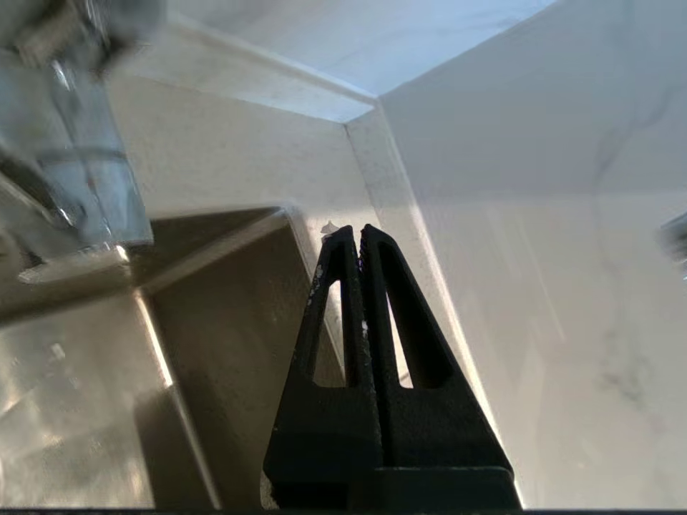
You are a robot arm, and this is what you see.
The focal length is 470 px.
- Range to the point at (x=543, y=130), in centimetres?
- 47.8cm
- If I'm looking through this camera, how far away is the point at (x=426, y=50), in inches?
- 18.3in
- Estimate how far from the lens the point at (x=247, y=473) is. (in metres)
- 0.470m
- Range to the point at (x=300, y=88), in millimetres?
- 445mm
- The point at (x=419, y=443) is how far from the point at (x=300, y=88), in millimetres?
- 419mm
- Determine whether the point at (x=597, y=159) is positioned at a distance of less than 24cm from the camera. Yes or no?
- No
